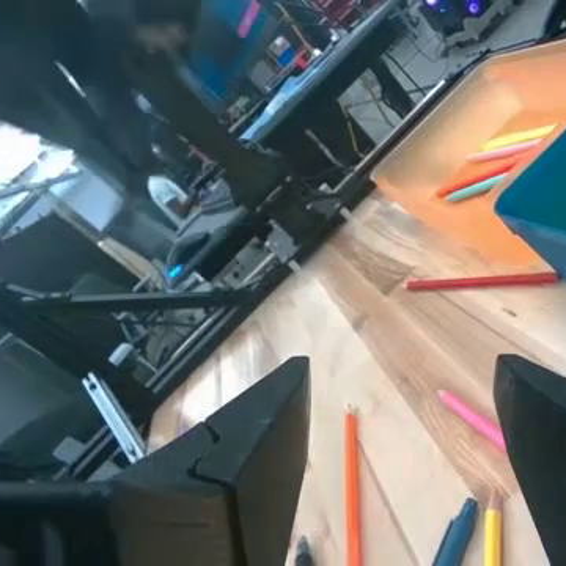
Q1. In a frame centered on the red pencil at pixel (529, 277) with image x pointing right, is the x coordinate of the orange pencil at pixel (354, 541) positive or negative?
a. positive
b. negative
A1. b.

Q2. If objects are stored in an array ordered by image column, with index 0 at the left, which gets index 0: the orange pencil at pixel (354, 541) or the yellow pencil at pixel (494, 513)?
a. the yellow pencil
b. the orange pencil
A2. b.

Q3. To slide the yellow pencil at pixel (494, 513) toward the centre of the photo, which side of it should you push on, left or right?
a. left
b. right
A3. b.

